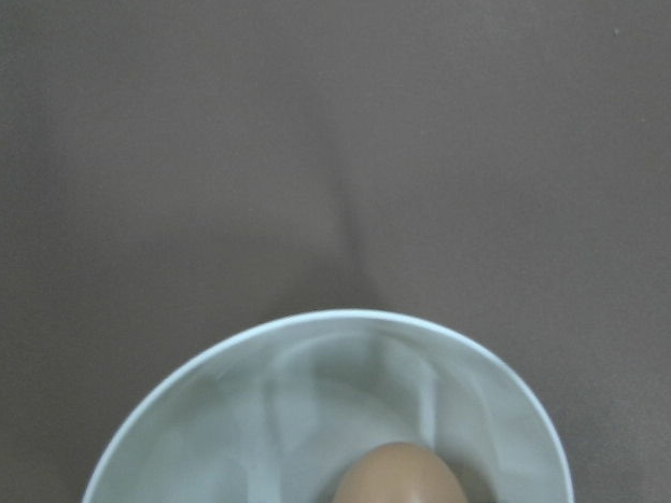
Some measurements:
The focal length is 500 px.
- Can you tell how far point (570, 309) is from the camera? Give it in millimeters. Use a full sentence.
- From where the picture was taken, point (570, 309) is about 174 millimeters away.
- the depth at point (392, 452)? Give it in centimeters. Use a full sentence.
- The camera is separated from point (392, 452) by 14.8 centimeters.
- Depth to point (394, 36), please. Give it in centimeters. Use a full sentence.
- Along the camera's viewing axis, point (394, 36) is 17.0 centimeters out.
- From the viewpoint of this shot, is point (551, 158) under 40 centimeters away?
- Yes
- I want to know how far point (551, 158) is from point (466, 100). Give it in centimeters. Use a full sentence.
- The distance of point (551, 158) from point (466, 100) is about 3.6 centimeters.
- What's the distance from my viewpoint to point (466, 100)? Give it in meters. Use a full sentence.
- Measured from the camera, point (466, 100) is 0.172 meters away.
